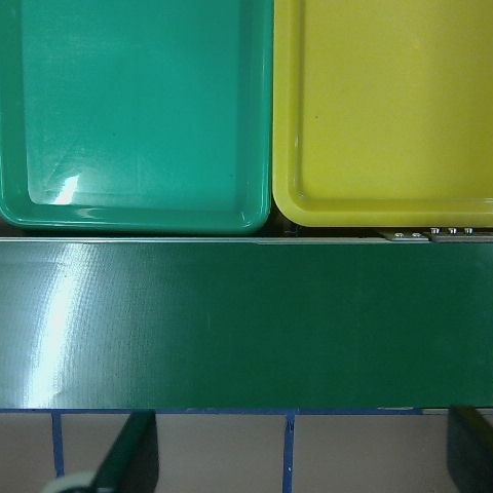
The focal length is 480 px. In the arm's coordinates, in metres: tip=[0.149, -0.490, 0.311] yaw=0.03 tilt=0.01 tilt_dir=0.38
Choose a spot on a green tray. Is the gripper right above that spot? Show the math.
Green tray: at (130, 107)
Going straight down, the gripper lands at: (275, 283)
Error right in the picture ≈ -0.130 m
Error up in the picture ≈ 0.158 m
Picture right, in the arm's axes = (cos(yaw), sin(yaw)) = (cos(0.03), sin(0.03)) = (1.000, 0.030)
Picture up, in the arm's axes = (-sin(yaw), cos(yaw)) = (-0.030, 1.000)
Move = error right × picture right + error up × picture up = -0.130 × (1.000, 0.030) + 0.158 × (-0.030, 1.000) = (-0.135, 0.154) m
Goal = tip + move = (0.149, -0.490) + (-0.135, 0.154) = (0.014, -0.336) m
Length of the move = √((-0.135)² + 0.154²) = 0.205 m
Lined up (within 0.02 m)? 0.205 ≥ 0.02, so no
